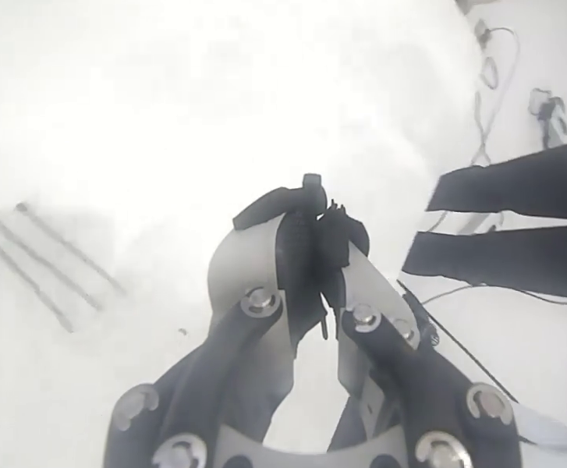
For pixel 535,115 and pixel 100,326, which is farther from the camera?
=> pixel 535,115
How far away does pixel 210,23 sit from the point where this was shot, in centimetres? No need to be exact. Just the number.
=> 30
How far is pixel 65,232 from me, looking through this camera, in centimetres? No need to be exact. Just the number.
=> 26
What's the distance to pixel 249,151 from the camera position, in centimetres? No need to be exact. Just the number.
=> 32
